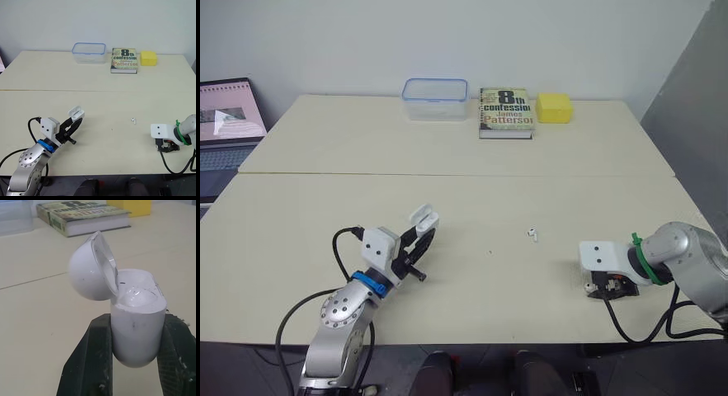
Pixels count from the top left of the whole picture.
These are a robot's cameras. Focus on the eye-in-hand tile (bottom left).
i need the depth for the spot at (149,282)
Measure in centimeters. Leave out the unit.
8.4
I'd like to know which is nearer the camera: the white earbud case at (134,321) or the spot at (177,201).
white earbud case at (134,321)
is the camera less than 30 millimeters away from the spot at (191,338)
No.
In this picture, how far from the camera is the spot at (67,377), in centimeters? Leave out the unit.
6.3
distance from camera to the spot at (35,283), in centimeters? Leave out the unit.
27.9
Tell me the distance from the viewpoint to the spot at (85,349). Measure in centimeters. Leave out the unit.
6.8
